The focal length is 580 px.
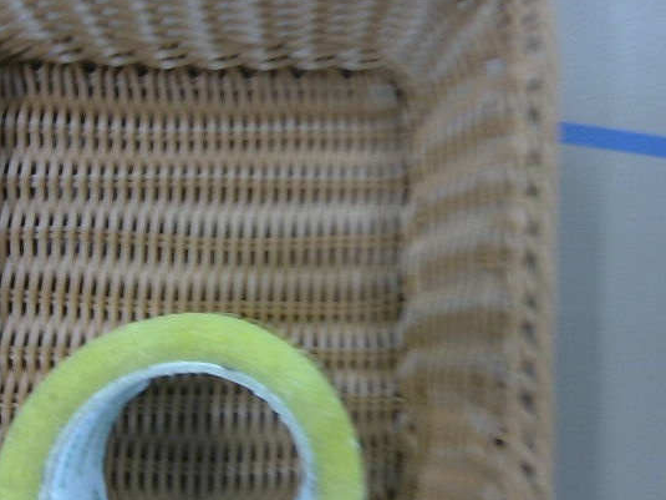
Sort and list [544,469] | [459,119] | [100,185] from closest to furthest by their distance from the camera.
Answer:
[544,469] < [459,119] < [100,185]

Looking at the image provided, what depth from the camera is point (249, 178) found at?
0.769 feet

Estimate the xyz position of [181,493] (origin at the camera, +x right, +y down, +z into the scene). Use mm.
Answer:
(-58, 93, 226)

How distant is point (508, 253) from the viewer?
0.606 feet

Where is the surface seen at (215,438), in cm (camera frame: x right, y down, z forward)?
(-4.5, 7.3, 22.6)

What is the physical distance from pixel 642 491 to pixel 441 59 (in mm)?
197

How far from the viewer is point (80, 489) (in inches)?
7.89

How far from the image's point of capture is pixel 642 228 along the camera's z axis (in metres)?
0.251

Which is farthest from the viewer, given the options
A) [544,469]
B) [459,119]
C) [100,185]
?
[100,185]

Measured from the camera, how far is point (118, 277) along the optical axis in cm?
23.0

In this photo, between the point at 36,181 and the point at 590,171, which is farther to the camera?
the point at 590,171

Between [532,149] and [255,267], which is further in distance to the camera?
[255,267]

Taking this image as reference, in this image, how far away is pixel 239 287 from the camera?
0.760ft

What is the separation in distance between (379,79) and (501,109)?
0.215 ft

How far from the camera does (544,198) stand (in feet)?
0.609

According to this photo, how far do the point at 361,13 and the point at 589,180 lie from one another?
12.3 centimetres

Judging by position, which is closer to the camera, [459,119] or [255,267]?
[459,119]

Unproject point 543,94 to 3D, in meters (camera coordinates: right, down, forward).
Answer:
(0.069, -0.051, 0.187)

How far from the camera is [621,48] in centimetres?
25.7

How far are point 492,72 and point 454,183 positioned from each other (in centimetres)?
4.0

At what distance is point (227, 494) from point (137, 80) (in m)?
0.168

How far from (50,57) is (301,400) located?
0.170 meters

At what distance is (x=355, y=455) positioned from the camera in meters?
0.182
